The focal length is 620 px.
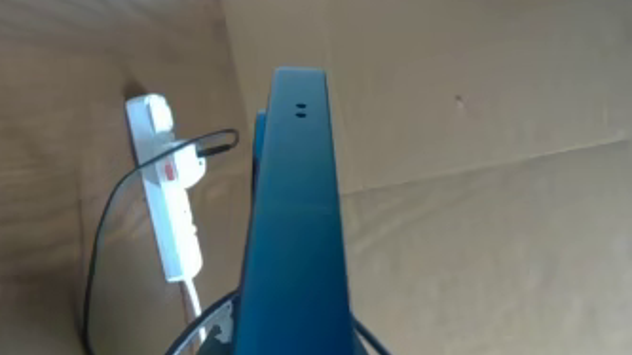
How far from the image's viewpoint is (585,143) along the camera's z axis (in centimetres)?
95.6

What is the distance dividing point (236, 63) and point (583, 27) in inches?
22.21

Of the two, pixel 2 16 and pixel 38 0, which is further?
pixel 38 0

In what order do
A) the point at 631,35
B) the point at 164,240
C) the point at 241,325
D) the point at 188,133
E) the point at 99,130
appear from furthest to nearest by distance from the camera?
the point at 631,35 > the point at 188,133 > the point at 164,240 > the point at 99,130 > the point at 241,325

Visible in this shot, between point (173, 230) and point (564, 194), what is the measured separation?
24.36 inches

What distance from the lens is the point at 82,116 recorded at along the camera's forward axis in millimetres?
572

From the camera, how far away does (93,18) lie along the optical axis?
2.047 ft

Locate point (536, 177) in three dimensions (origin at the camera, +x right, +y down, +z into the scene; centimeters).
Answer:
(34.2, -0.2, 97.8)

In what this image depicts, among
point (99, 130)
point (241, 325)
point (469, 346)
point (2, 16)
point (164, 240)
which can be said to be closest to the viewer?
point (241, 325)

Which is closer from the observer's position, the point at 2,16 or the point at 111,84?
the point at 2,16

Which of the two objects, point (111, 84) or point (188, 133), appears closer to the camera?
point (111, 84)

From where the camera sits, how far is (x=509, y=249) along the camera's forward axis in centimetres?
99.8

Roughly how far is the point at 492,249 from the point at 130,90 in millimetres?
624

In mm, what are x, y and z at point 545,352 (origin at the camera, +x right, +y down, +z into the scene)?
(359, 272, 1002)

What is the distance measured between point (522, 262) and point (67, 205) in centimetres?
72.4

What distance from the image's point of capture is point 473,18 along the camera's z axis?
0.971m

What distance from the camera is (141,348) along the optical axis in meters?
0.604

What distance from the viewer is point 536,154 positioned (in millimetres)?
974

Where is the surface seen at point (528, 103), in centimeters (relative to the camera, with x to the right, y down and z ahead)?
(33.0, -11.7, 96.8)

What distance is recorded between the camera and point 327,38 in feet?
3.374

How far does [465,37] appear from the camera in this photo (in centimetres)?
97.7

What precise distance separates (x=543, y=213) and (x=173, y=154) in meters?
0.614

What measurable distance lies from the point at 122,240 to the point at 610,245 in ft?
2.412
